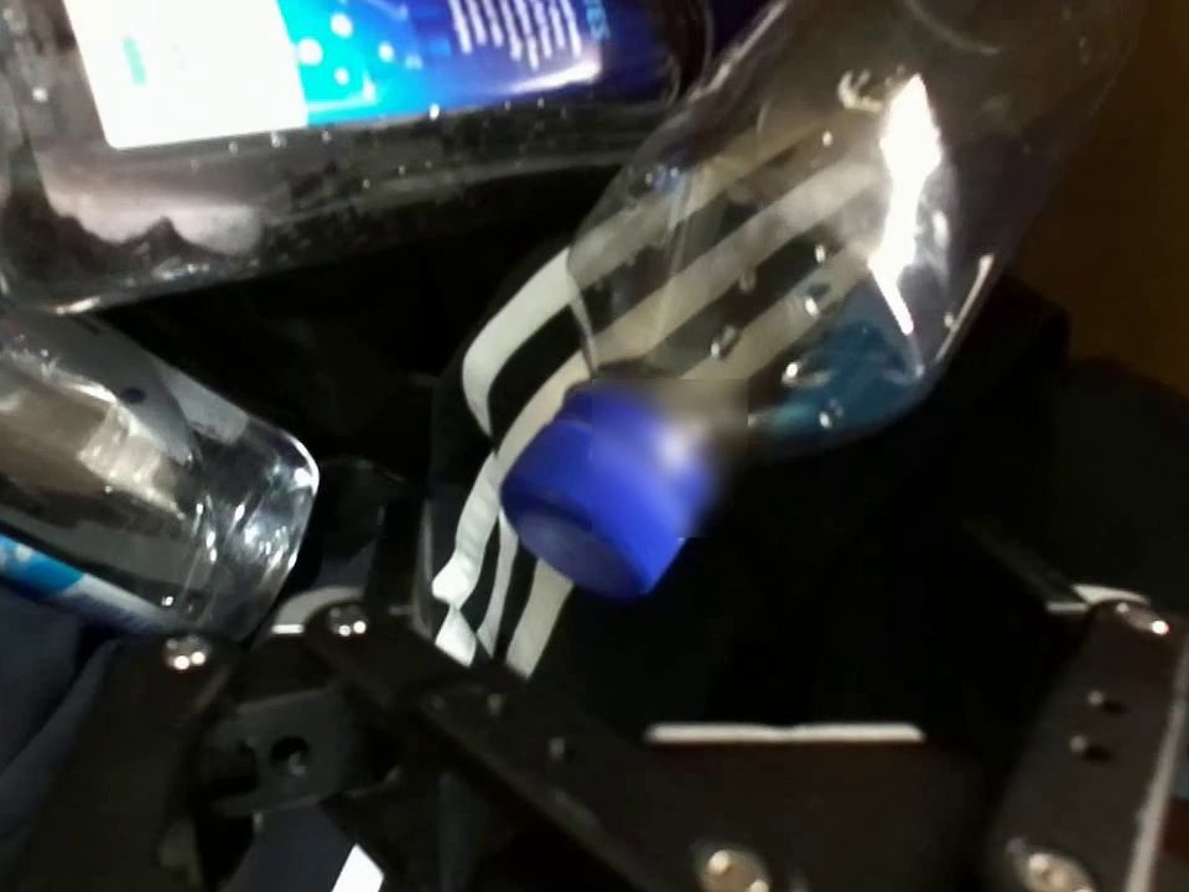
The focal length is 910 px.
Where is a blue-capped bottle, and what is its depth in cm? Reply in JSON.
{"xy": [806, 224], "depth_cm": 14.4}
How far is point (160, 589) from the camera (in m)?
0.220
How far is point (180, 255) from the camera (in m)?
0.159
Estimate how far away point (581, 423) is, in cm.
14.3
